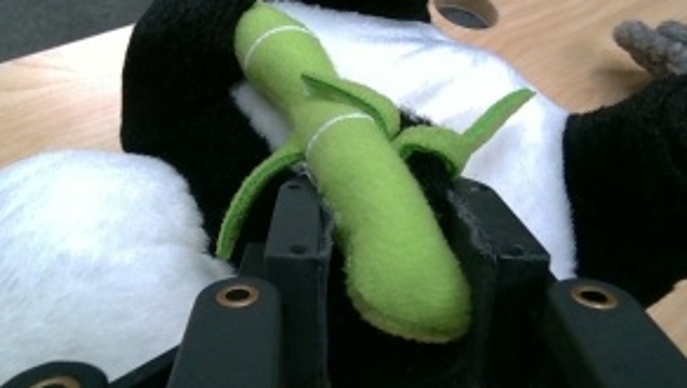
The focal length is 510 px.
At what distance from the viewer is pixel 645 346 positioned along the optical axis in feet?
0.202

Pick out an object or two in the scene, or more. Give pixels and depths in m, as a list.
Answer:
- green felt bamboo stalk (363, 189): 0.089 m

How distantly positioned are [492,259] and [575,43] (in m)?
0.352

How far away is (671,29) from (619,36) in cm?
3.1

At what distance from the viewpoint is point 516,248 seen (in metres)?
0.078

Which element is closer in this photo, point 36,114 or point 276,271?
point 276,271

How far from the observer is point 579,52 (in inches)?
14.54

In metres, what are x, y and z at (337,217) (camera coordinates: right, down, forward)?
(-0.001, 0.004, 0.090)

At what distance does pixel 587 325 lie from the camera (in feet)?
0.214

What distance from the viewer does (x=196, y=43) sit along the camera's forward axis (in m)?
0.116

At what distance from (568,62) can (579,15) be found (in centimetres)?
6.6

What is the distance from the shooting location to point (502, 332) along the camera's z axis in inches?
3.06

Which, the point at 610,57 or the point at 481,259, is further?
the point at 610,57

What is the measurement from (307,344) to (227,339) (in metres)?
0.018

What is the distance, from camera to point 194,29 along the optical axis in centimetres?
11.5

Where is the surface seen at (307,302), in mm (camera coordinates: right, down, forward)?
(-5, 16, 76)

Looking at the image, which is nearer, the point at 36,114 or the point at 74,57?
the point at 36,114

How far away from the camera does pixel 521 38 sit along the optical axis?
0.366m
